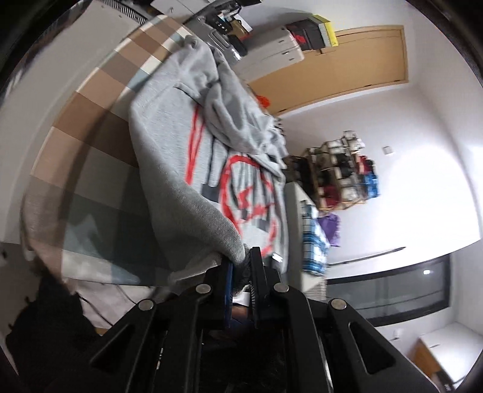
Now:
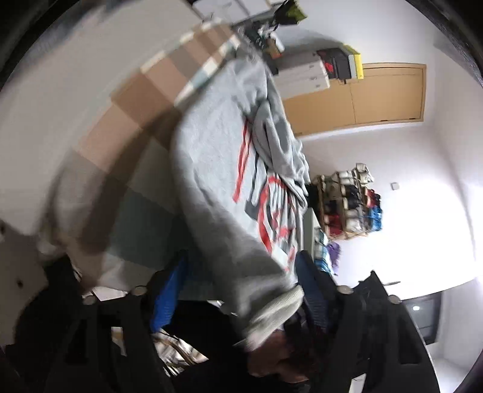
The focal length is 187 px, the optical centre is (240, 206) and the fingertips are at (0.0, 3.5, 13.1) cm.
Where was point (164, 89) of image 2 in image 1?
[99, 100]
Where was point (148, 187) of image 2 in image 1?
[93, 190]
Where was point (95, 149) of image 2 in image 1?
[45, 169]
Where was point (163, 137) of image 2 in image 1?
[102, 143]
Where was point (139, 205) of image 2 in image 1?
[87, 207]
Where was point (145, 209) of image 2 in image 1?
[92, 209]
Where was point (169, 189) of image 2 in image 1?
[113, 189]
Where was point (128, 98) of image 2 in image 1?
[66, 119]
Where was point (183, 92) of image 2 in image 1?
[120, 96]
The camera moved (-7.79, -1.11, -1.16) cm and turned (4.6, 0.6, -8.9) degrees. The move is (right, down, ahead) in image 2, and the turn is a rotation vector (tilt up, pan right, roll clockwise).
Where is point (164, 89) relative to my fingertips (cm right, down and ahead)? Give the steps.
Match in image 1: (99, 100)
Lens distortion: too large to triangulate
Depth ~ 20.2 cm
Right of the camera ~ -10.4 cm
Down from the camera ~ -16.0 cm
Offset = (right, down, depth) - fingertips = (-10.4, -16.0, 20.2) - (0.0, 3.5, 13.1) = (-10.4, -19.5, 7.1) cm
Would the fingertips close on that exact spot? no
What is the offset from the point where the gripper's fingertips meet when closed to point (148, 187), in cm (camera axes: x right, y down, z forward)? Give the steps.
Match in image 1: (93, 190)
Lens distortion: too large to triangulate
Depth ~ 18.2 cm
Right of the camera ~ -9.8 cm
Down from the camera ~ -2.0 cm
Offset = (right, down, depth) - fingertips = (-9.8, -2.0, 18.2) - (0.0, 3.5, 13.1) = (-9.8, -5.5, 5.1) cm
Would the fingertips close on that exact spot? no
